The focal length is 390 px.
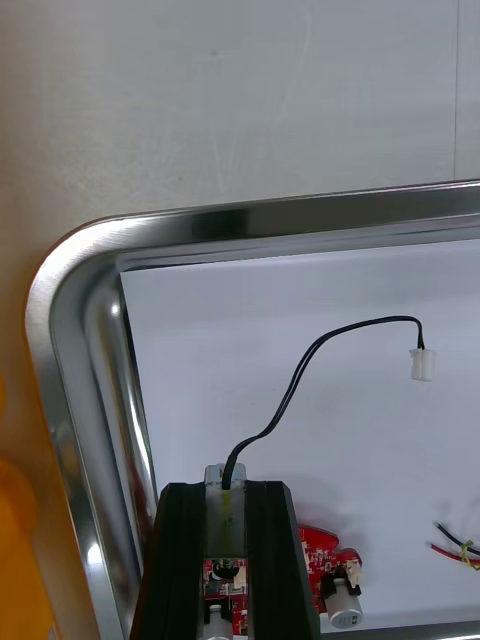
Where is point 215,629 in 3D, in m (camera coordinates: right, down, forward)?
(-0.007, 0.152, 0.185)

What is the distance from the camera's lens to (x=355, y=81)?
5.76 inches

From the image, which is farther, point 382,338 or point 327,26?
point 382,338

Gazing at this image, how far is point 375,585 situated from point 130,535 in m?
0.133

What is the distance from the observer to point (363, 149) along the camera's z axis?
15.3cm

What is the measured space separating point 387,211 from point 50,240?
12.7 cm

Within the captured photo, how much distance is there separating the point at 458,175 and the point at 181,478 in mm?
178

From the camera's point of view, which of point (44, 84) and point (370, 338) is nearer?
point (44, 84)

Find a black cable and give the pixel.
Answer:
(299, 374)

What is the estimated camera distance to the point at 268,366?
17.1 centimetres

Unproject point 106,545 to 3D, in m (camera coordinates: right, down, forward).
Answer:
(-0.051, 0.097, 0.160)

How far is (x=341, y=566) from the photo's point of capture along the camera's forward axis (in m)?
0.187

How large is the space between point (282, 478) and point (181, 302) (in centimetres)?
9.8

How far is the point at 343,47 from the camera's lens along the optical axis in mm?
143

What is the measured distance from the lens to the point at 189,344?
0.548 ft

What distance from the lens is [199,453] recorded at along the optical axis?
0.594 ft

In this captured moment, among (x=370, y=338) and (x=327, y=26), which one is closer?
(x=327, y=26)

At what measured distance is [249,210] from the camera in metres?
0.127
